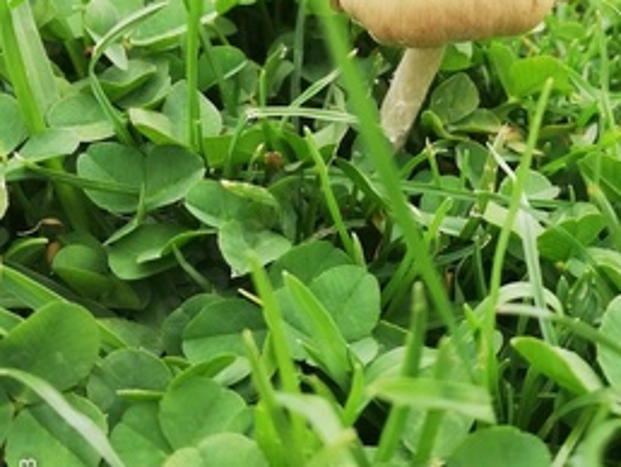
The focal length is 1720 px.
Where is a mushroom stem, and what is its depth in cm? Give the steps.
Position in the image: (410, 92)
Endpoints: (393, 148), (429, 46)
Apparent span = sqrt((429 - 393)^2 + (148 - 46)^2) = 108 px
True span: about 1.7 cm
Depth = focal length * true span / apparent span = 1720 * 1.7 / 108 = 27.1 cm
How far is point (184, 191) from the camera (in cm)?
24.9
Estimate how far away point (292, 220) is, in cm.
25.4
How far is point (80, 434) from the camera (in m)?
0.217
